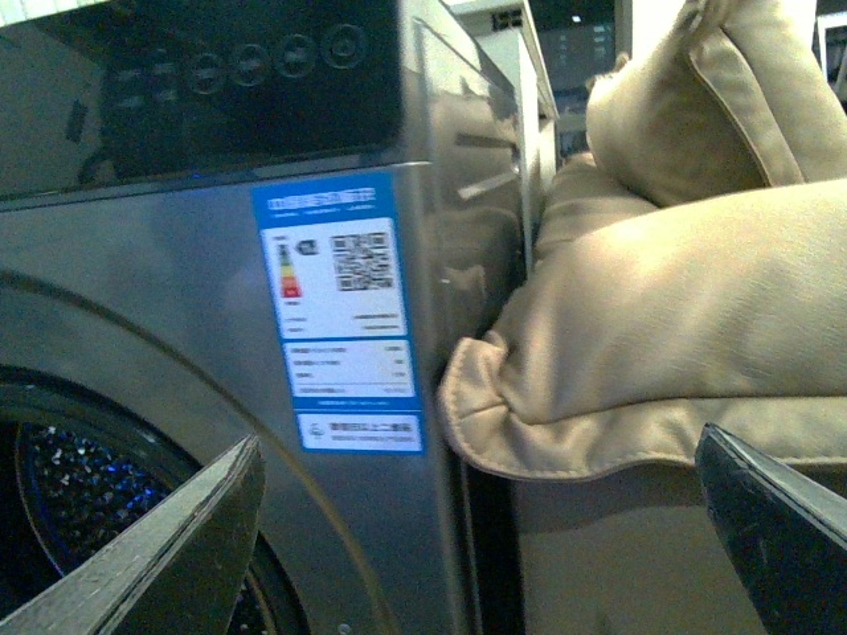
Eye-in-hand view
Seen from the wrist camera, the blue-white label is offset from the fingertips by four centimetres to the left.
From where the picture was taken, the blue-white label is about twenty-four centimetres away.
